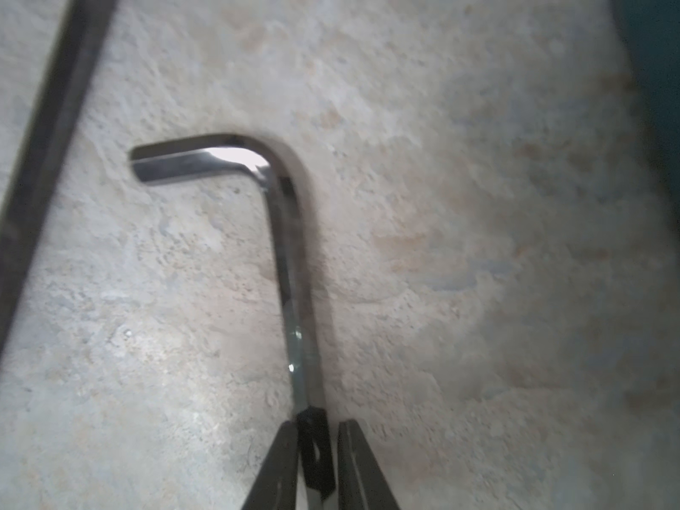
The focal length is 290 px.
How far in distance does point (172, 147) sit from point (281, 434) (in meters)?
0.09

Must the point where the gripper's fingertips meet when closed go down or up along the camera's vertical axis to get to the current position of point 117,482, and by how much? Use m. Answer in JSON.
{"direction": "down", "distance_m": 0.019}

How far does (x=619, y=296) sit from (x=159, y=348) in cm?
15.1

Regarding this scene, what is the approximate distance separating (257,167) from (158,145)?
3.1 centimetres

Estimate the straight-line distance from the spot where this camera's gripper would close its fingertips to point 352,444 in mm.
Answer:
18

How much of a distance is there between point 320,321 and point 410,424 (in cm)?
4.6

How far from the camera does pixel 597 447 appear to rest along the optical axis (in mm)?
102

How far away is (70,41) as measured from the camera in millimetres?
79

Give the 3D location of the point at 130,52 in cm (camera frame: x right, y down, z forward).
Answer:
(-6.6, -5.9, 8.8)

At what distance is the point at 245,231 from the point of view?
91mm

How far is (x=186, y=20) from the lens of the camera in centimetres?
8.8

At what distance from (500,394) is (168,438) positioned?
0.372ft

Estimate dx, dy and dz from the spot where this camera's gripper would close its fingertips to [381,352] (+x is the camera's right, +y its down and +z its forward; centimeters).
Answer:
(2.0, -2.3, 0.3)

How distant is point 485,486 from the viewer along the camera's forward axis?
0.328ft

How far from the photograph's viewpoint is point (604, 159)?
0.319ft

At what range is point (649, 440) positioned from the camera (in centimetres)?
10.2

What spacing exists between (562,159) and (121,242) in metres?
0.14

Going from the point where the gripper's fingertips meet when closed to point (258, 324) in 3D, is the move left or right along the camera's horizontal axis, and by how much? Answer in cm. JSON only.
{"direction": "left", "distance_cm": 2.1}

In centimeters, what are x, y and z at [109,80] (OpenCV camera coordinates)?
(-7.3, -5.2, 8.7)

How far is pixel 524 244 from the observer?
0.321 ft

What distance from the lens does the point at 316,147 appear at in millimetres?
90

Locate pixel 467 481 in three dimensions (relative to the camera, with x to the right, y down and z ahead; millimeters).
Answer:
(44, 73, 99)
